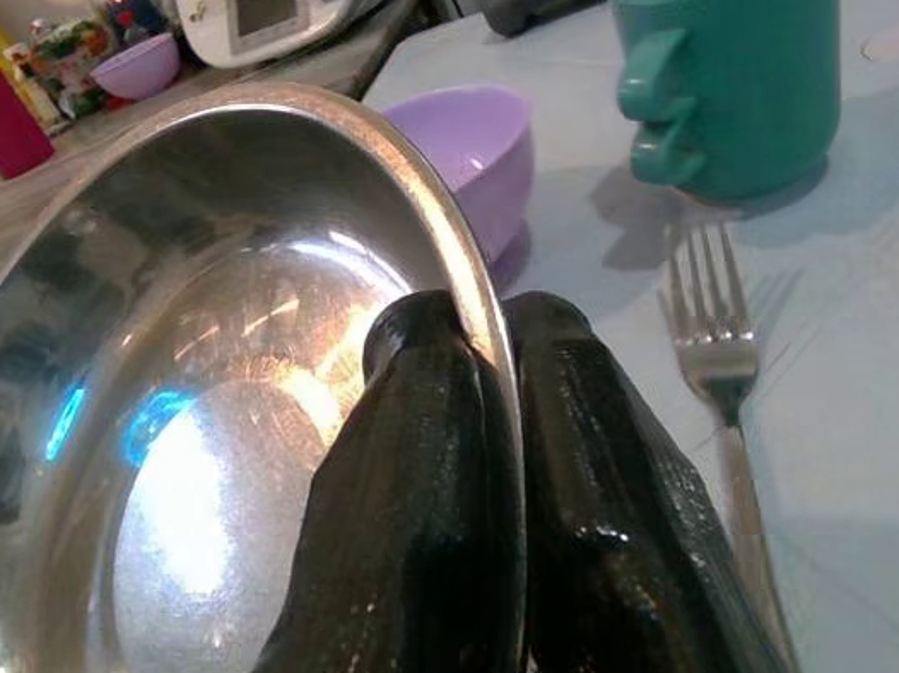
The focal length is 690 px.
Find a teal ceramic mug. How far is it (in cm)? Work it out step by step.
Location: (727, 19)
Edges: (626, 65), (837, 54)
Apparent size = √((837 - 626)² + (65 - 54)²) = 211 px
Real size ≈ 7.2 cm
Distance from the camera = focal length × real size / apparent size = 690 × 7.2 / 211 = 23.5 cm
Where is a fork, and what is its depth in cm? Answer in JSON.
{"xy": [715, 339], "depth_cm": 21.8}
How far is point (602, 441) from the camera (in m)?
0.07
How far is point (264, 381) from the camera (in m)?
0.15
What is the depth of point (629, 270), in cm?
27.2
